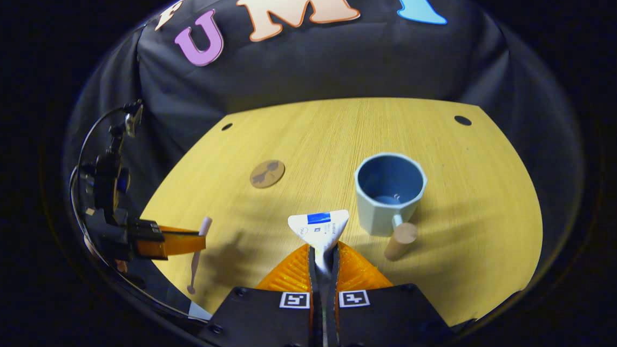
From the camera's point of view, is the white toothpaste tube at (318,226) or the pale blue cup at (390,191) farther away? the pale blue cup
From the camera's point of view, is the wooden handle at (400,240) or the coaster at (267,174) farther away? the coaster
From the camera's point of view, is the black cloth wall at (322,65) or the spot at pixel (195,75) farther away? the spot at pixel (195,75)
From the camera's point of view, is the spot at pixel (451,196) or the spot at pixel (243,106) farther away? the spot at pixel (243,106)
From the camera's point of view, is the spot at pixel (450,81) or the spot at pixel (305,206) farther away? the spot at pixel (450,81)
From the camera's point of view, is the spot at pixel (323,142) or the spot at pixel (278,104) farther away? the spot at pixel (278,104)
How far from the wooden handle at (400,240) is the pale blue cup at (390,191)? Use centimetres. about 12.0 centimetres
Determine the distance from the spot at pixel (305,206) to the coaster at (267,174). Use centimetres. about 13.5 centimetres
